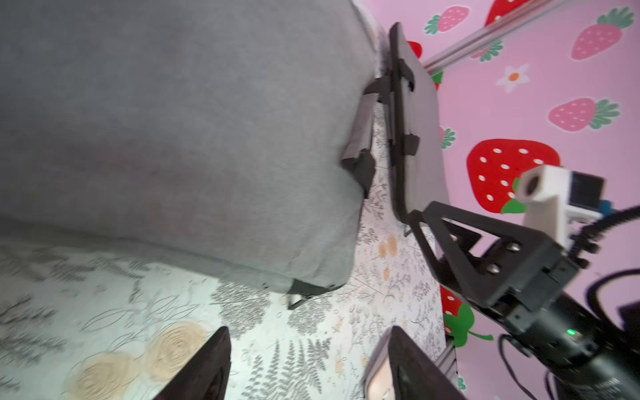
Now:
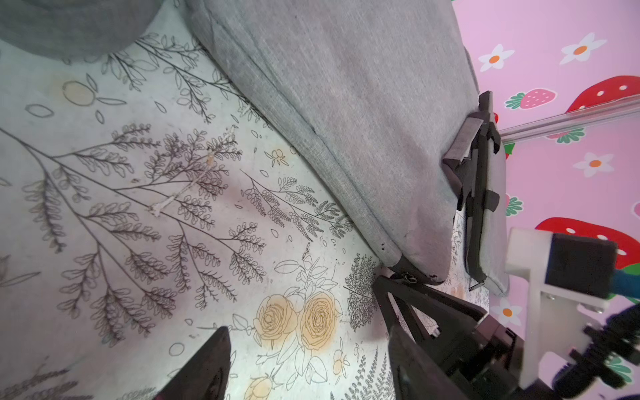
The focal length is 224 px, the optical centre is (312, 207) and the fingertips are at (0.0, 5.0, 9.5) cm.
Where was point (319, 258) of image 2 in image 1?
[160, 290]
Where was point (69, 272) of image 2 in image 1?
out of view
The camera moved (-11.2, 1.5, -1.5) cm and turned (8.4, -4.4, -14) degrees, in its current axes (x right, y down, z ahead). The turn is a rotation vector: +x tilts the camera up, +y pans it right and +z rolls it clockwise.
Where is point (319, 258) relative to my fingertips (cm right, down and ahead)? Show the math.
In image 1: (160, 290)
Lens distortion: small
Corrected for the turn = (160, 290) rotated by (-8.4, 4.4, 14) degrees = (157, 285)
Parallax in x = 157 - 319 = -162 px
Pixels from centre = 157 - 312 = -155 px
Depth = (focal length * move right - pixels from centre * move ahead) / parallax = (224 * (-11.2) - (-155) * (-1.5)) / (-162) = (-2508.8 - 232.5) / (-162) = -2741.3 / (-162) = 16.9 cm
Right of the camera ~ 0.5 cm
Down from the camera ~ 3.6 cm
Offset = (right, down, depth) - fingertips = (0.5, 3.6, 16.9) - (0.0, 5.0, 9.5) = (0.5, -1.4, 7.4) cm
Is that point where the fingertips would close? no
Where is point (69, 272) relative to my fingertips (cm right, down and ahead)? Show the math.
In image 1: out of view, so can't triangulate
Depth by eye ~ 8.4 cm
Right of the camera ~ -9.2 cm
Down from the camera ~ 2.3 cm
Offset = (right, down, depth) - fingertips = (-9.2, 2.3, 8.4) - (0.0, 5.0, 9.5) = (-9.2, -2.7, -1.1) cm
Is that point where the fingertips would close? no
